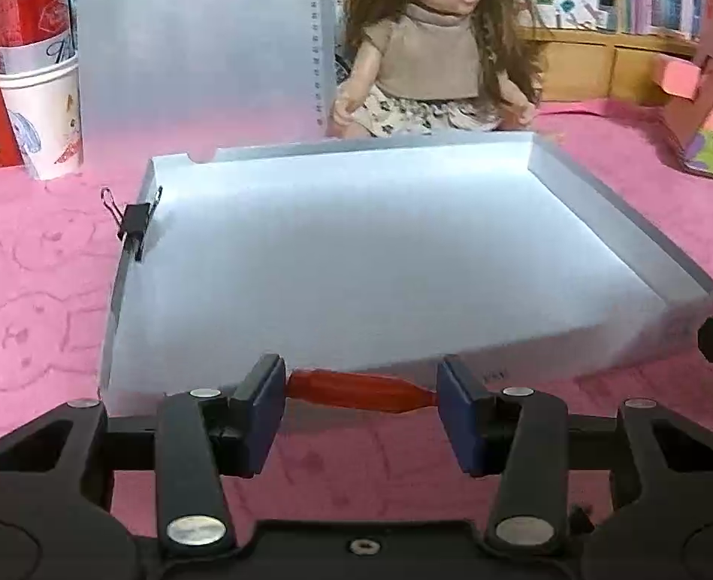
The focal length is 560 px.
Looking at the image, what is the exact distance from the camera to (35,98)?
1.240 ft

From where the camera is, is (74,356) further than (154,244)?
No

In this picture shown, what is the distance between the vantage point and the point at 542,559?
0.190ft

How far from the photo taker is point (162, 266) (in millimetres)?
317

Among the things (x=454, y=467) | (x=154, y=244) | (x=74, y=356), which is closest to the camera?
(x=454, y=467)

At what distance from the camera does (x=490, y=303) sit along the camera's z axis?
30.2 centimetres

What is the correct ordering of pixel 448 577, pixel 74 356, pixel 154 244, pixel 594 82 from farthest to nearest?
pixel 594 82 > pixel 154 244 > pixel 74 356 > pixel 448 577

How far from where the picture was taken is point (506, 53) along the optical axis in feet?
1.499

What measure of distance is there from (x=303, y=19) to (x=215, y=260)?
24.1cm

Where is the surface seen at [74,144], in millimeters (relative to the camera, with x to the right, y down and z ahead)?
(-244, -120, 426)

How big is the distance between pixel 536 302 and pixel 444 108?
0.249 metres

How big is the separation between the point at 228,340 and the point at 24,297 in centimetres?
13.8

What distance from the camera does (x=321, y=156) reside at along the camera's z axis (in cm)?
40.0

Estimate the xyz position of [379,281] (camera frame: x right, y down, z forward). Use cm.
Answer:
(1.3, -0.5, 31.6)

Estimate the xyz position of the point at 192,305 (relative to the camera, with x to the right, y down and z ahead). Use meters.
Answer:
(-0.087, 0.009, 0.291)

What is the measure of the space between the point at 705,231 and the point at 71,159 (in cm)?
52.6

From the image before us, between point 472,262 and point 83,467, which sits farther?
point 472,262

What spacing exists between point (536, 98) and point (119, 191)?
38.3 cm

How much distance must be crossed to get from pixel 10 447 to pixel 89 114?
1.356 feet

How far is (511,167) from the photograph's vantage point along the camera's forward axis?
43.4cm

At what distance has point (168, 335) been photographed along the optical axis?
271 mm

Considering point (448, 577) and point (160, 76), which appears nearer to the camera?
point (448, 577)

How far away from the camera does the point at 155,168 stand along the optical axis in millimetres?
375
